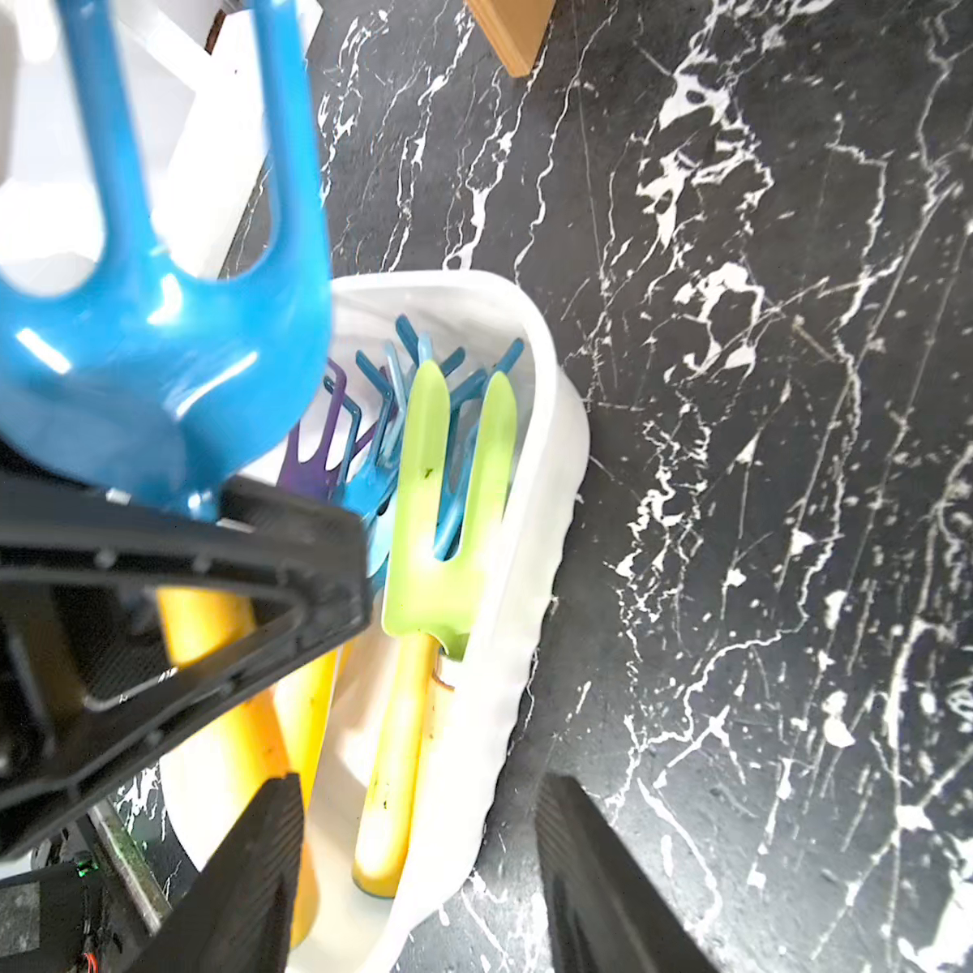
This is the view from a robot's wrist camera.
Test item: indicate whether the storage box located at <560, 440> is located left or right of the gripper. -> Pretty sure it's right.
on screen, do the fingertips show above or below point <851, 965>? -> The fingertips appear above point <851, 965> in the image.
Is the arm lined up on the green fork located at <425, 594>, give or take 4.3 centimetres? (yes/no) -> Yes.
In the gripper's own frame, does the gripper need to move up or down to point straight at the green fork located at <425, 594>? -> It's down in the gripper's frame.
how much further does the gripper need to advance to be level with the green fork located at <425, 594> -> 10.0 centimetres.
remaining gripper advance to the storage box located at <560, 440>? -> Approx. 11.5 centimetres.
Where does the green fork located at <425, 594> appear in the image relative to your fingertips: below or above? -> In the image, the green fork located at <425, 594> is above the fingertips.
